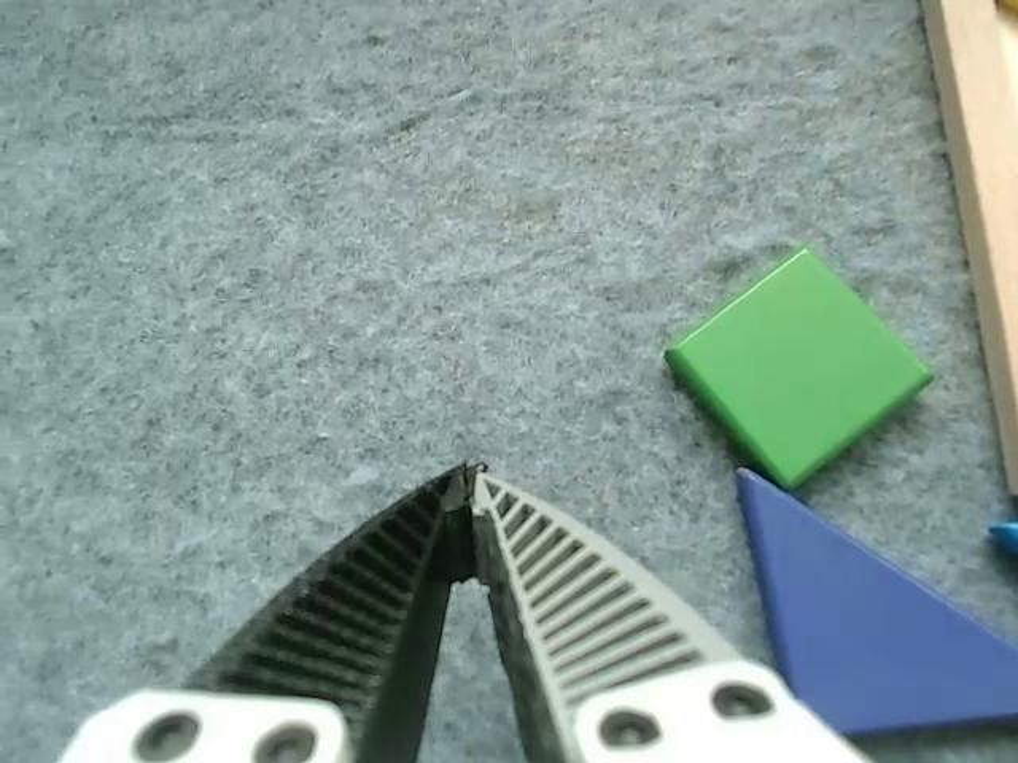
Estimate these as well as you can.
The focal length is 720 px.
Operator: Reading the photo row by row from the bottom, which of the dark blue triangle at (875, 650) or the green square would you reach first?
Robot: the dark blue triangle
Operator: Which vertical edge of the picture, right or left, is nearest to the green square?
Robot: right
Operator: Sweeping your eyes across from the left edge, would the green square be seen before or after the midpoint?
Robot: after
